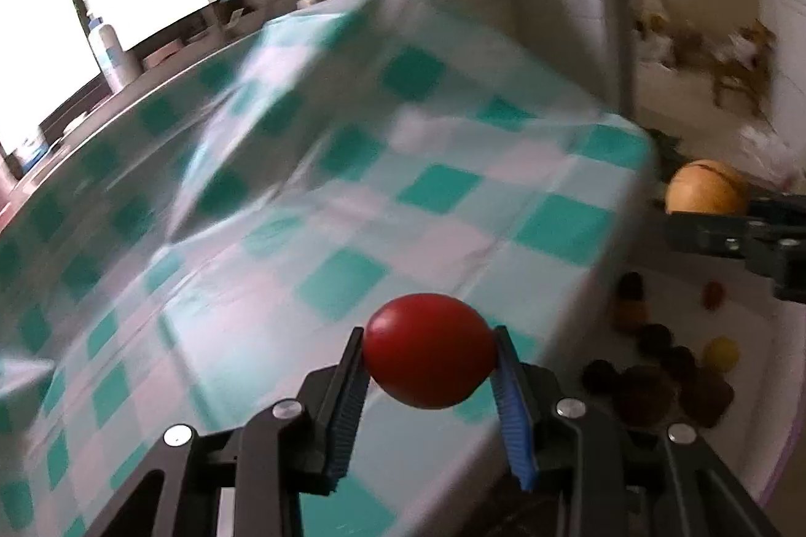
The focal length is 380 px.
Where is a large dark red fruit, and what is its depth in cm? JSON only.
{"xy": [427, 349], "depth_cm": 10.0}
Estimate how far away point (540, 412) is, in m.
0.078
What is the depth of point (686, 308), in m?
0.412
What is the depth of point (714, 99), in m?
1.571
